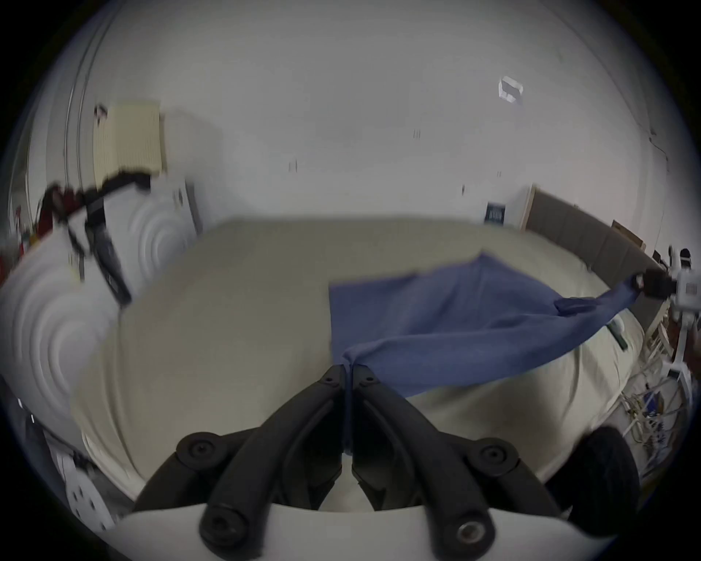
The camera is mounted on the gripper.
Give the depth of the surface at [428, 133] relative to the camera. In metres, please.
Roughly 0.889 m

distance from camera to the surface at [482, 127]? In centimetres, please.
Roughly 84.4 cm

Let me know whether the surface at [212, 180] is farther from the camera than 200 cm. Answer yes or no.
No

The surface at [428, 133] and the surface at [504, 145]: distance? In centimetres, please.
Roughly 57.0 cm

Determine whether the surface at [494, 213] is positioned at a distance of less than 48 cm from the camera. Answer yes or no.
No

